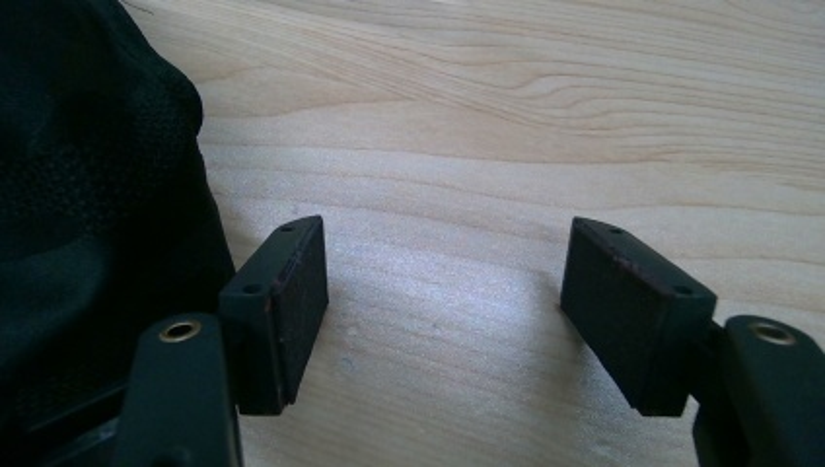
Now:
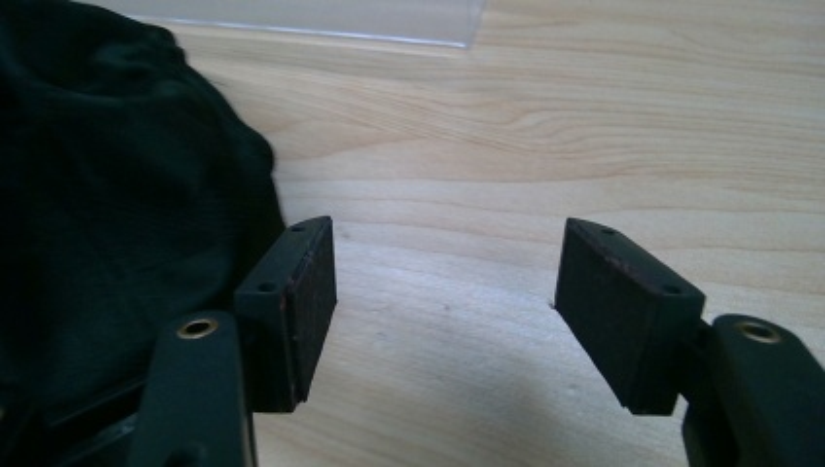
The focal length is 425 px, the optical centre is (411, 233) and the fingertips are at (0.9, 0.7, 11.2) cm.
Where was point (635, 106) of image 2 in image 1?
[669, 77]
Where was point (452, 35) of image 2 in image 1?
out of view
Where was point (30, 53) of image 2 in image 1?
out of view
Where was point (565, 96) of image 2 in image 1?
[586, 60]
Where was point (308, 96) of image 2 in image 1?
[263, 37]
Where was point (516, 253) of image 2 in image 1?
[526, 256]
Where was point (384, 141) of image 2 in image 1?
[359, 100]
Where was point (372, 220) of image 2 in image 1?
[339, 203]
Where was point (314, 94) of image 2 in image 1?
[270, 35]
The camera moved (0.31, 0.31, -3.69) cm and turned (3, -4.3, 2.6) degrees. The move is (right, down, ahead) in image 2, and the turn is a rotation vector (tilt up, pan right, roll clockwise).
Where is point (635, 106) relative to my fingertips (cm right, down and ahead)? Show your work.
Same point in image 1: (669, 77)
Lens distortion: small
Corrected for the turn = (669, 77) rotated by (-3, 4.3, -2.6) degrees = (702, 82)
Parallax in x = 702 - 635 = 67 px
Pixels from centre = 702 - 411 = 291 px
Depth = (focal length × move right - pixels from centre × move ahead) / parallax = (425 × 0.31 - 291 × (-3.69)) / 67 = (131.75 - (-1073.79)) / 67 = 1205.54 / 67 = 18.0 cm
Right of the camera = (x - centre x) × depth / focal length = (635 - 411) × 18.0 / 425 = 9.5 cm
Down from the camera = (y - centre y) × depth / focal length = (106 - 233) × 18.0 / 425 = -5.4 cm
From the fingertips = (right, down, depth) - fingertips = (9.5, -5.4, 18.0) - (0.9, 0.7, 11.2) = (8.6, -6.1, 6.8) cm
If I closed now, would that point be between the fingertips? no
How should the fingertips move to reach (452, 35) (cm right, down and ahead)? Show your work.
Same point in image 1: out of view, so can't triangulate
Estimated depth ≈ 20.3 cm
Right of the camera = (x - centre x) × depth / focal length = (452 - 411) × 20.3 / 425 = 2.0 cm
Down from the camera = (y - centre y) × depth / focal length = (35 - 233) × 20.3 / 425 = -9.5 cm
From the fingertips = (right, down, depth) - fingertips = (2.0, -9.5, 20.3) - (0.9, 0.7, 11.2) = (1.1, -10.2, 9.1) cm
If I closed now, would that point be between the fingertips? no
